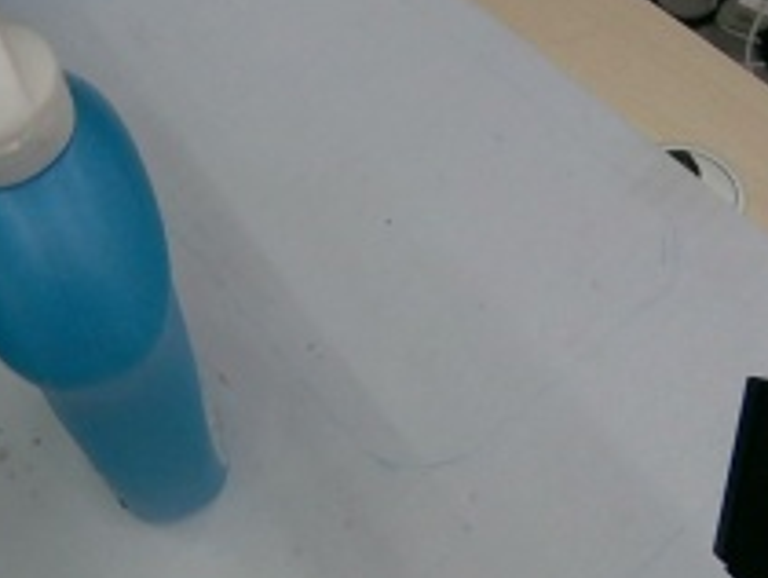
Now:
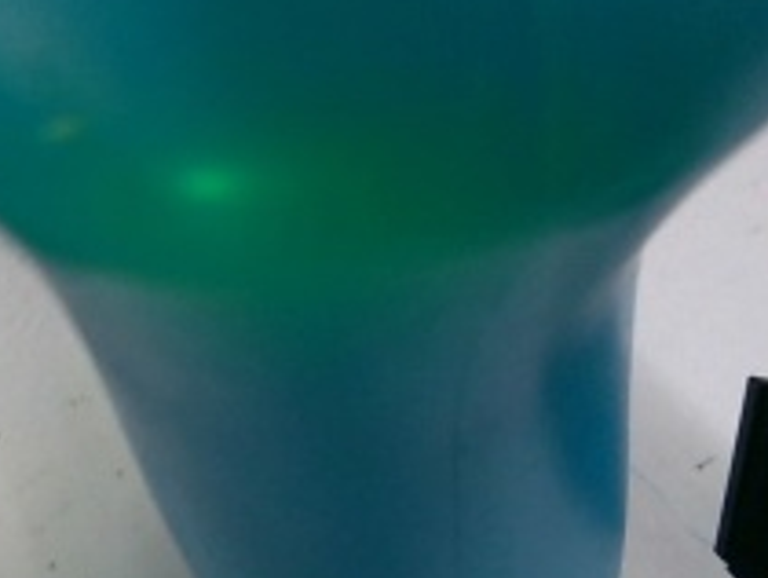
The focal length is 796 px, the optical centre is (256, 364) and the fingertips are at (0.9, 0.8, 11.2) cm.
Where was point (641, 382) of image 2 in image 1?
[284, 303]
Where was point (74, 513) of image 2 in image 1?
out of view
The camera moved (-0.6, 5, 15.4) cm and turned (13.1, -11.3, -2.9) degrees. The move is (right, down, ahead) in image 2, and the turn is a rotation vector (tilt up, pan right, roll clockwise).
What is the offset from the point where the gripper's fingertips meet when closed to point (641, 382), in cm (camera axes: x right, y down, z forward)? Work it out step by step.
Match in image 1: (284, 303)
Lens distortion: small
Without the rotation = (284, 303) rotated by (-13.1, 11.3, 2.9) degrees = (444, 493)
Parallax in x = 444 − 641 = -197 px
Pixels from centre = 444 − 256 = 188 px
Depth = (focal length × move right − pixels from centre × move ahead) ÷ parallax = (796 × (-0.6) − 188 × 15.4) ÷ (-197) = (-477.6 − 2895.2) ÷ (-197) = -3372.8 ÷ (-197) = 17.1 cm
Right of the camera = (x − centre x) × depth ÷ focal length = (641 − 256) × 17.1 ÷ 796 = 8.3 cm
Down from the camera = (y − centre y) × depth ÷ focal length = (382 − 364) × 17.1 ÷ 796 = 0.4 cm
Offset = (right, down, depth) − fingertips = (8.3, 0.4, 17.1) − (0.9, 0.8, 11.2) = (7.4, -0.4, 5.9) cm
Would the fingertips close on that exact spot? no
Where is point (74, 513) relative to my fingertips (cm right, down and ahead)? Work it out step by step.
Match in image 1: out of view, so can't triangulate
Depth ≈ 18.6 cm
Right of the camera = (x − centre x) × depth ÷ focal length = (74 − 256) × 18.6 ÷ 796 = -4.3 cm
Down from the camera = (y − centre y) × depth ÷ focal length = (513 − 364) × 18.6 ÷ 796 = 3.5 cm
Offset = (right, down, depth) − fingertips = (-4.3, 3.5, 18.6) − (0.9, 0.8, 11.2) = (-5.2, 2.7, 7.4) cm
Would the fingertips close on that exact spot? no
